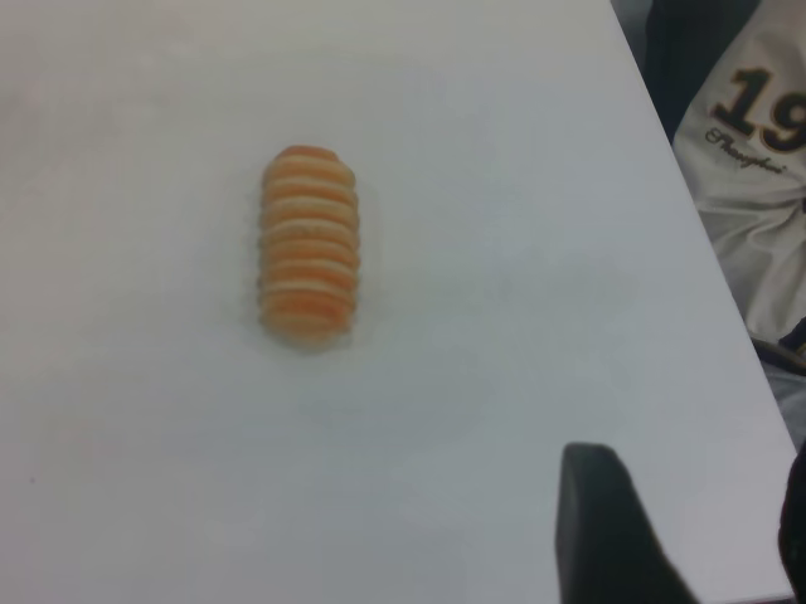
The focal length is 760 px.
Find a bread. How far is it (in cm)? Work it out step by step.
Pixel: (309, 220)
Edge pixels: (260, 244), (357, 246)
Span in pixels = sqrt((357 - 260)^2 + (246 - 244)^2) = 97 px
Actual span ≈ 6.0 cm
Depth = focal length * actual span / span in pixels = 760 * 6.0 / 97 = 47.0 cm
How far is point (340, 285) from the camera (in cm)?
46.1
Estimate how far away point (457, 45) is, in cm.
62.5
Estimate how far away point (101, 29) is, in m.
0.61
